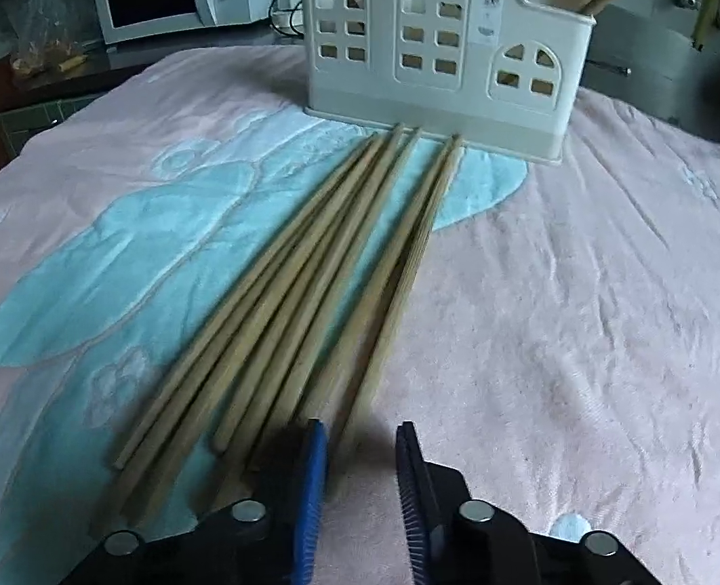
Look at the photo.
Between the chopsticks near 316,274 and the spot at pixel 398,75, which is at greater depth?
The spot at pixel 398,75.
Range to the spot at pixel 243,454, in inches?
5 inches.
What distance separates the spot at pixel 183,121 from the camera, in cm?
31 centimeters.
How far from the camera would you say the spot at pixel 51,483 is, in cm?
11 centimeters.
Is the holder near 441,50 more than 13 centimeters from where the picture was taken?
Yes.
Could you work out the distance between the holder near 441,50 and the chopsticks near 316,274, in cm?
17 centimeters.
